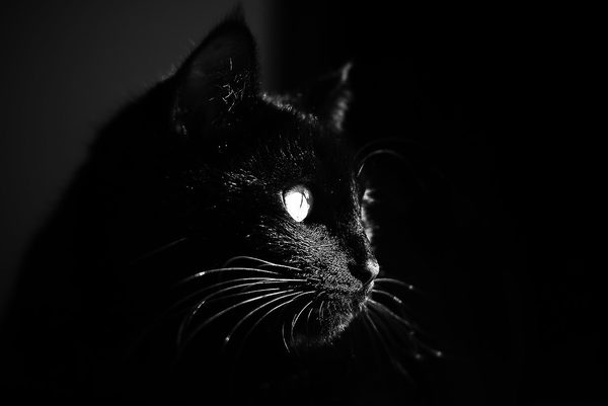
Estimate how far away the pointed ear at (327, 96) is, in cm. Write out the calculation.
Edges: (342, 65), (342, 129)
True size ≈ 3.1 cm
Size in the image = 129 − 65 = 64 px
Focal length ≈ 1270 px
Depth = focal length × true size / size in the image = 1270 × 3.1 / 64 = 61.5 cm
